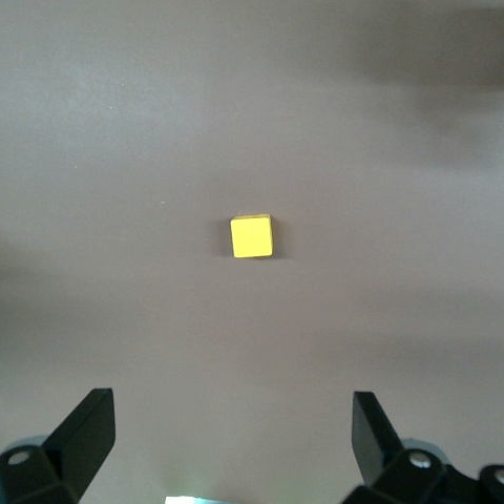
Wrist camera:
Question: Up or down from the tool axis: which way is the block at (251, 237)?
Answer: Up

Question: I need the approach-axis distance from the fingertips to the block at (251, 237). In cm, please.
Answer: 36.9 cm

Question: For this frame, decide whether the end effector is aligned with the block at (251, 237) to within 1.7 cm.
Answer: No

